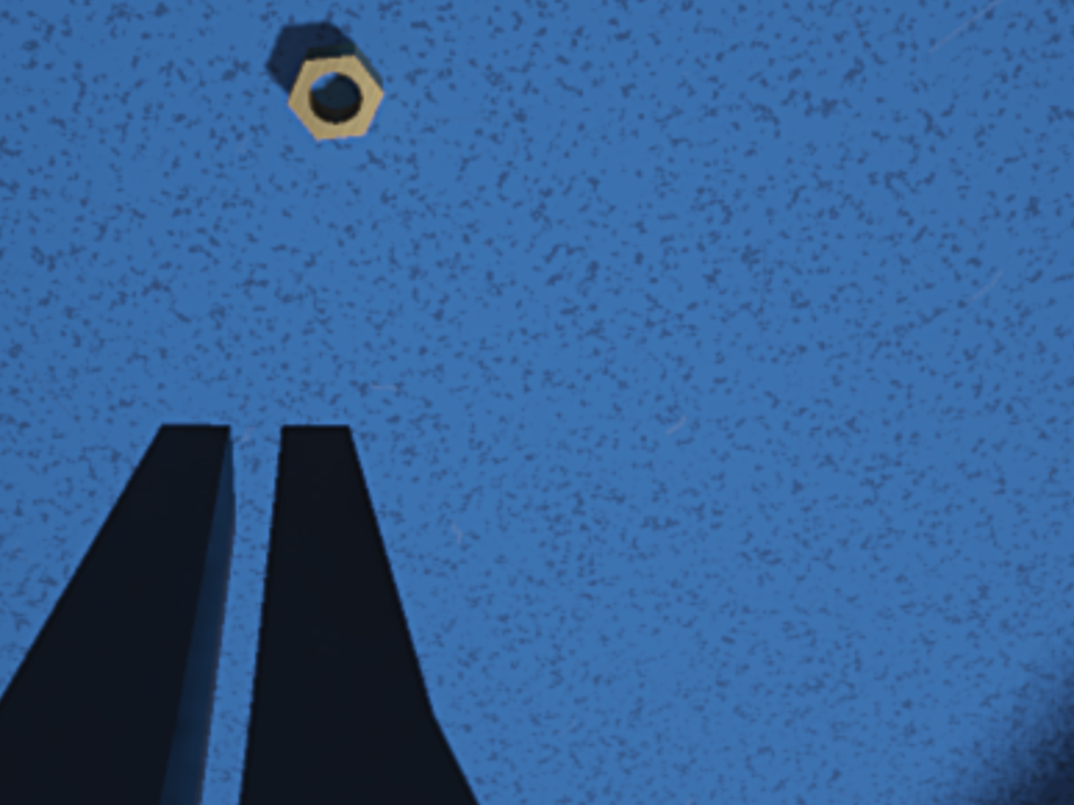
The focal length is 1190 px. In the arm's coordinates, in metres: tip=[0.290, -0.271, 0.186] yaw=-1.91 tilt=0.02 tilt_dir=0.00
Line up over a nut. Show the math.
Nut: pixel (337, 117)
Going straight down, the gripper lands at: (311, 81)
Offset right in the image ≈ 0.005 m
Offset up in the image ≈ -0.008 m
Image right, in the arm's axes = (cos(yaw), sin(yaw)) = (cos(-1.91), sin(-1.91)) = (-0.333, -0.943)
Image up, in the arm's axes = (-sin(yaw), cos(yaw)) = (0.943, -0.333)
Move = offset right × image right + offset up × image up = 0.005 × (-0.333, -0.943) + (-0.008) × (0.943, -0.333) = (-0.009, -0.002) m
Target = tip + move = (0.290, -0.271) + (-0.009, -0.002) = (0.281, -0.273) m
Distance to move = √((-0.009)² + (-0.002)²) = 0.009 m
Lined up to begin with (within 0.02 m)? 0.009 < 0.02, so yes
